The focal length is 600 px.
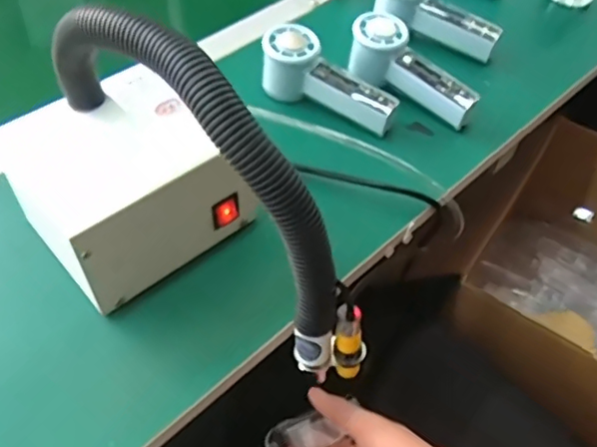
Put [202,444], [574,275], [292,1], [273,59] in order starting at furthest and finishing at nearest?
1. [202,444]
2. [574,275]
3. [292,1]
4. [273,59]

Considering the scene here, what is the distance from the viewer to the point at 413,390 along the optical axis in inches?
30.55

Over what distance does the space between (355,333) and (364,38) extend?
33.6cm

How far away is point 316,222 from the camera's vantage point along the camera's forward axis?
36.2 centimetres

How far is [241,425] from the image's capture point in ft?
4.366

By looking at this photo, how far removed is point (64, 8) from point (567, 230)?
89.8cm

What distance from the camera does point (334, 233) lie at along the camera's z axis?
59.8 centimetres

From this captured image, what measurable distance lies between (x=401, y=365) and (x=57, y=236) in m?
0.467

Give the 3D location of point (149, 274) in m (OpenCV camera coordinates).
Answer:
(-0.122, 0.042, 0.489)

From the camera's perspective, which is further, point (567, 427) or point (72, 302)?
point (567, 427)

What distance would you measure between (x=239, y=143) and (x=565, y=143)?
748mm

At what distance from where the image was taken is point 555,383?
69.0cm

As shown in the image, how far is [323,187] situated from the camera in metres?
0.574

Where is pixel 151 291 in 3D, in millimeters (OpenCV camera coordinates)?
(-125, 58, 507)

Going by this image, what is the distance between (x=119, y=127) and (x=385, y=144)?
0.272 m

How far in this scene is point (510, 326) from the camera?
700 mm

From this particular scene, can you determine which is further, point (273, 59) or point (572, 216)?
point (572, 216)

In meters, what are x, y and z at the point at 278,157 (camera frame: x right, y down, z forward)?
(-0.012, -0.038, 0.346)

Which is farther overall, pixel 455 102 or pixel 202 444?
pixel 202 444

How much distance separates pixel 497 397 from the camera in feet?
2.392

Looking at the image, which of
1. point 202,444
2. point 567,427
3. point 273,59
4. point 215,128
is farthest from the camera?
point 202,444

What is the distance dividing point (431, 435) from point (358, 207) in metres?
0.375

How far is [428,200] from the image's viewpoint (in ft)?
1.821
